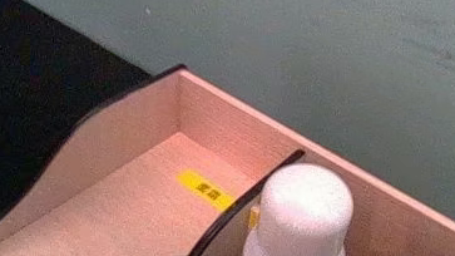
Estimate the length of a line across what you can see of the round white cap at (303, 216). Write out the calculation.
Actual size ~ 3.3 cm
Edges: (261, 206), (346, 227)
Apparent size = sqrt((346 - 261)**2 + (227 - 206)**2) = 88 px
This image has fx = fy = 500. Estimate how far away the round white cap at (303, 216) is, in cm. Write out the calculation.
Depth = focal length * actual size / apparent size = 500 * 3.3 / 88 = 18.8 cm
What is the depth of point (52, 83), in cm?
54.3
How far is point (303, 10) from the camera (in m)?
0.408
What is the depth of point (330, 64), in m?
0.416
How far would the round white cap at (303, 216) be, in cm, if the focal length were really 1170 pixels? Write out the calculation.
Depth = focal length * actual size / apparent size = 1170 * 3.3 / 88 = 43.9 cm
